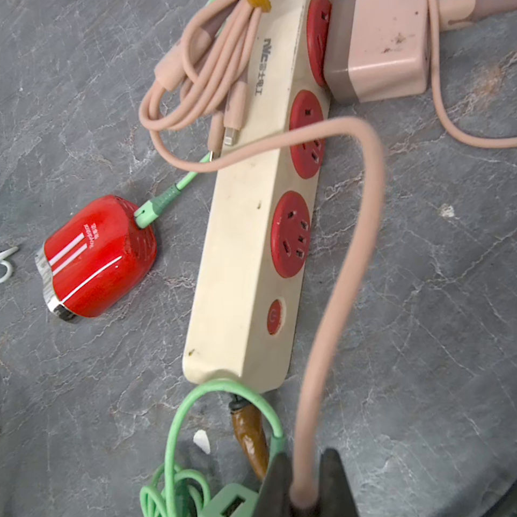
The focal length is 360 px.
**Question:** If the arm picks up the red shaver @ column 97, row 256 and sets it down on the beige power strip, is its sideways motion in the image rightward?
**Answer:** yes

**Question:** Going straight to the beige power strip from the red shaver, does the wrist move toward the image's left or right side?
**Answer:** right

